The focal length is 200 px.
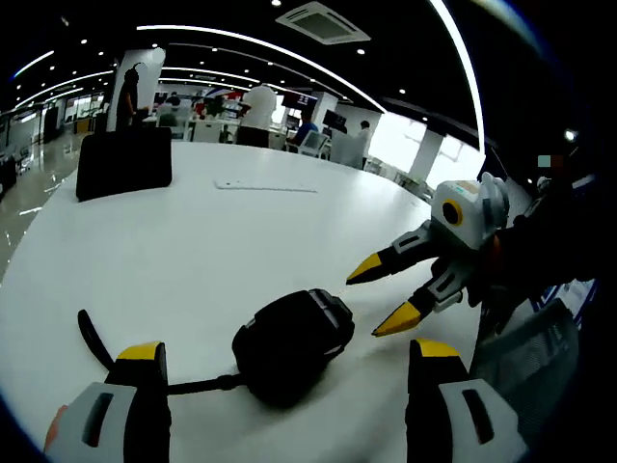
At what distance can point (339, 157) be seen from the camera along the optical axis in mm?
2013

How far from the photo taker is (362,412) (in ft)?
0.428

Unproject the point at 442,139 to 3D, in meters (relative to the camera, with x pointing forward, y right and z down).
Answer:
(3.862, 3.840, -2.737)

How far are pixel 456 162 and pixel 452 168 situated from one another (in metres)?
0.204

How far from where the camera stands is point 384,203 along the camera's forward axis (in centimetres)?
72.8

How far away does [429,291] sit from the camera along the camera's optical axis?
0.168 m

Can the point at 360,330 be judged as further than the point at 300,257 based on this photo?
No

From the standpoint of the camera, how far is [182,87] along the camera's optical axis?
13.239ft

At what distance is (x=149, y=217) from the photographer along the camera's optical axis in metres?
0.267

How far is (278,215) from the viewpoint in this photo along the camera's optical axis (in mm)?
385

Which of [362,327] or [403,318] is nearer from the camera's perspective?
[403,318]

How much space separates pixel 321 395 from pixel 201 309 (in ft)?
0.463

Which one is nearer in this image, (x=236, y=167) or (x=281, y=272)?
(x=281, y=272)

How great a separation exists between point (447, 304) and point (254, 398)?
196 mm

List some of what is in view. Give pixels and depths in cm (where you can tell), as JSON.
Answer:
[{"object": "black strap", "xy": [92, 338]}, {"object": "tape measure", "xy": [294, 341], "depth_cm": 10.9}]

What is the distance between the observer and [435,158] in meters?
4.161

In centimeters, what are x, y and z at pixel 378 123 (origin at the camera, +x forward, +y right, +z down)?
(532.4, 256.2, -377.7)

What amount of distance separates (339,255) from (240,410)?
0.880 ft
